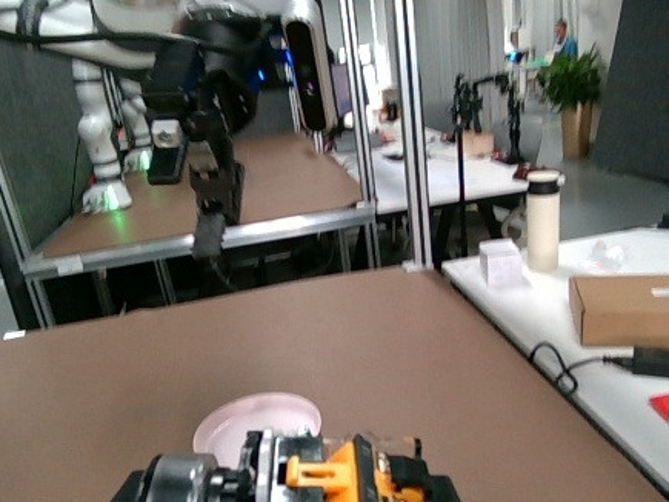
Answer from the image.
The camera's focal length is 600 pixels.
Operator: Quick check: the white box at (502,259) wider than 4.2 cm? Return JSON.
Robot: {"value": true}
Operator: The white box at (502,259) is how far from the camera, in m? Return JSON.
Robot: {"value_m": 1.288}
